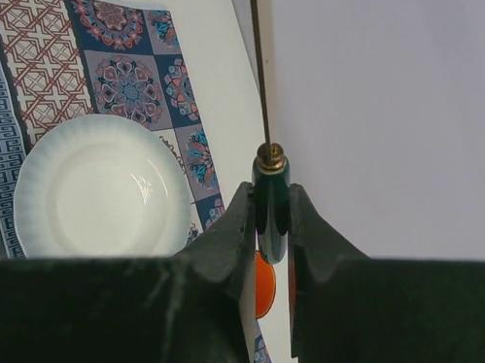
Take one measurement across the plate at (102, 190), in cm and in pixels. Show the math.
Physical size: about 19.9 cm
Edge pixels: (16, 186), (186, 184)
Size in the image = sqrt((186 - 16)^2 + (186 - 184)^2) = 170 px
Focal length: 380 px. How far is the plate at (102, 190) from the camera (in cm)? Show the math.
Distance = focal length * physical size / size in the image = 380 * 19.9 / 170 = 44.5 cm
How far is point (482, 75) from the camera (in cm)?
60.0
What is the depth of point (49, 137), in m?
0.378
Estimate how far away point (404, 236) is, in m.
0.698
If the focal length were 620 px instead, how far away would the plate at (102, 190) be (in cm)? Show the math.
Distance = focal length * physical size / size in the image = 620 * 19.9 / 170 = 72.6 cm
